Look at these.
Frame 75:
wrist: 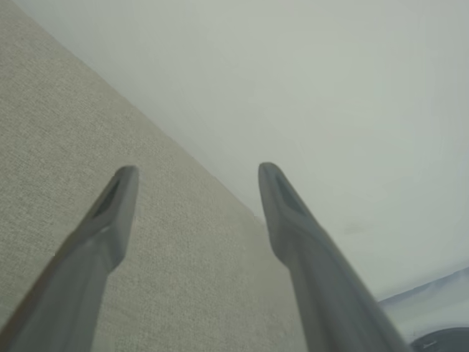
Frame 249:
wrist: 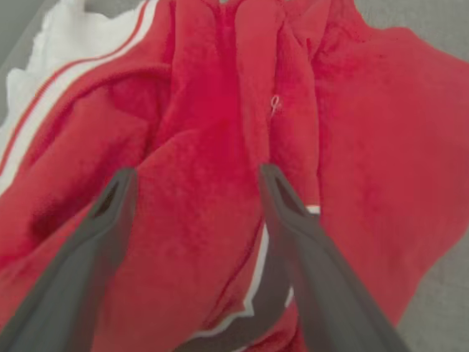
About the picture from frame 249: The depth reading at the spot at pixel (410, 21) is 218 mm.
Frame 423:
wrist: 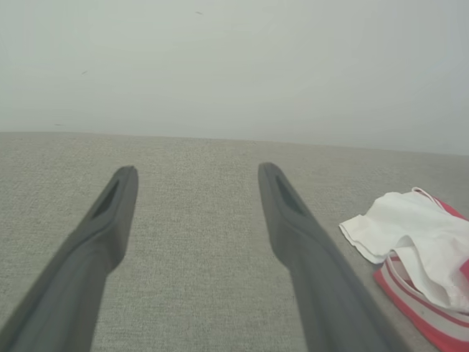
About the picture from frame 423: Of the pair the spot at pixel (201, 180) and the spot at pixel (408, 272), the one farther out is the spot at pixel (201, 180).
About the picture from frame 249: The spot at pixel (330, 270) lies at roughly 71 mm from the camera.
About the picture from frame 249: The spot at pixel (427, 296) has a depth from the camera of 156 mm.
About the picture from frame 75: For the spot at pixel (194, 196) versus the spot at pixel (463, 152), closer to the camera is the spot at pixel (194, 196).
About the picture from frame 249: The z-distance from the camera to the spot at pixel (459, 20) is 220 mm.
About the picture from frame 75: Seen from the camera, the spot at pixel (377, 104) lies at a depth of 671 mm.
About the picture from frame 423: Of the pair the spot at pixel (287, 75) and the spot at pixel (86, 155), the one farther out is the spot at pixel (287, 75).
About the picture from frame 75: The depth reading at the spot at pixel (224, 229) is 424 mm.
